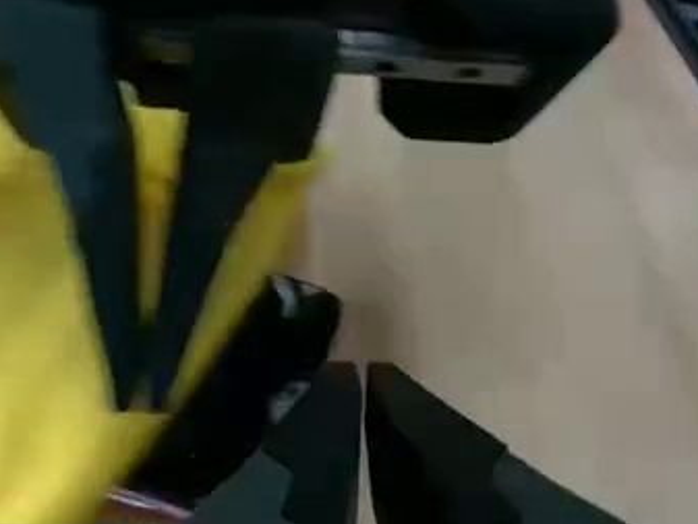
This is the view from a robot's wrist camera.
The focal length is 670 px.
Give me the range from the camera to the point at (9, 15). The camera is 128 millimetres from the point at (9, 15).
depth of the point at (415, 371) About 202 millimetres from the camera.
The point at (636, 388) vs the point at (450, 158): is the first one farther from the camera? No.
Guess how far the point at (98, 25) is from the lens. Roughly 132 millimetres from the viewpoint.
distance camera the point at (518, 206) Close to 267 millimetres.
